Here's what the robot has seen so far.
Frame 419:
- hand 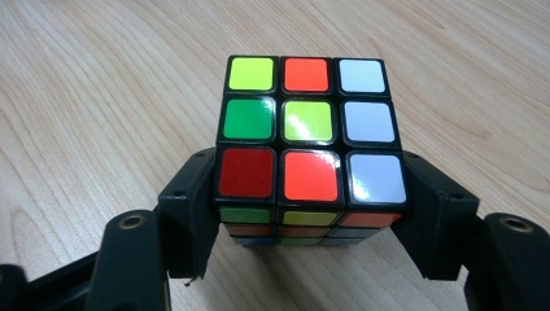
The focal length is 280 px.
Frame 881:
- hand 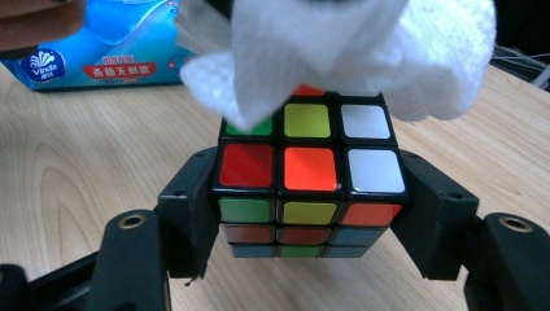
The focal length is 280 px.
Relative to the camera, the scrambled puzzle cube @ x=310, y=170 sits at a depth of eight centimetres.
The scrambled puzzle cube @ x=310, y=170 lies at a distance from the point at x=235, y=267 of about twelve centimetres.
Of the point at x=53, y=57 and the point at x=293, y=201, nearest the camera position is the point at x=293, y=201.
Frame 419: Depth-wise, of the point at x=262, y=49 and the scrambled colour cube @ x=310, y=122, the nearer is the scrambled colour cube @ x=310, y=122.
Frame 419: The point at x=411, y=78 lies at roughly eighteen centimetres from the camera.
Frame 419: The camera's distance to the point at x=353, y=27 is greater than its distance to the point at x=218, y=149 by thirteen centimetres.
